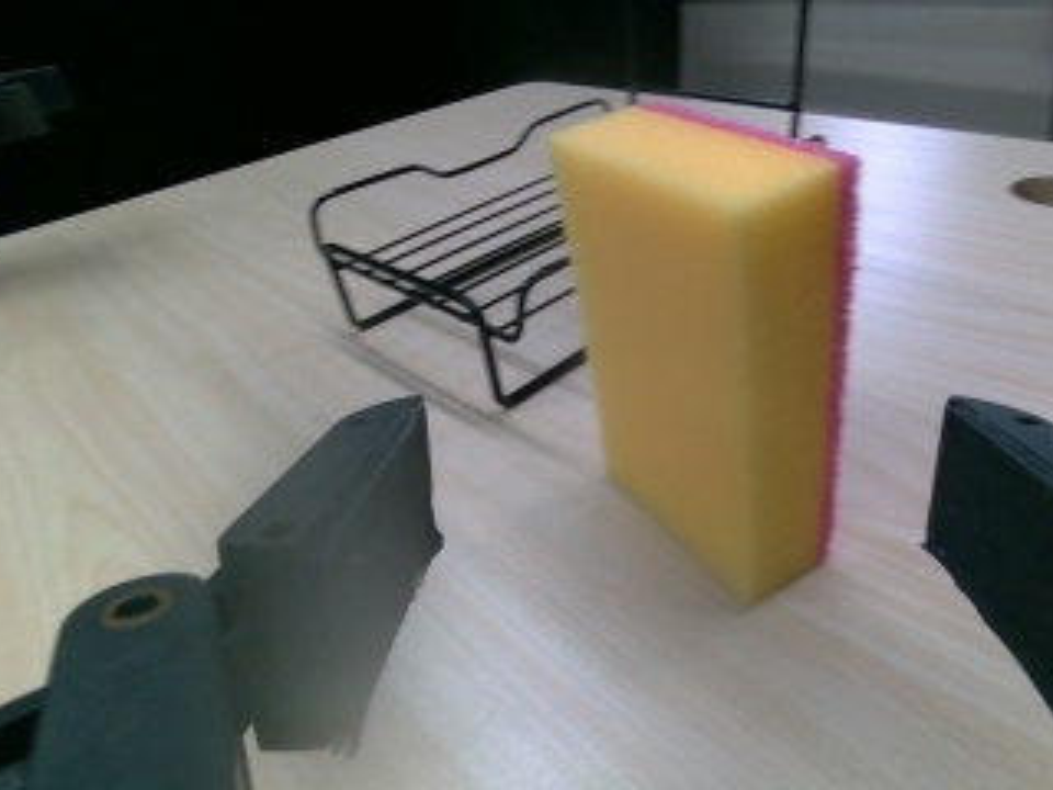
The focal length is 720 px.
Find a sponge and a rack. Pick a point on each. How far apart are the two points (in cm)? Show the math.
Sponge: at (709, 205), depth ≈ 12.8 cm
Rack: at (472, 258), depth ≈ 38.4 cm
Difference in the image plane ≈ 10.2 cm
Depth difference = 38.4 - 12.8 = 25.6 cm
Straight-line distance = √(difference in the image plane² + depth difference²) = √(10.2² + 25.6²) = 27.6 cm
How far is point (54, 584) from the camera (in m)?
0.215
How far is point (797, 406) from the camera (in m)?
0.155
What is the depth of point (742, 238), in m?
0.126
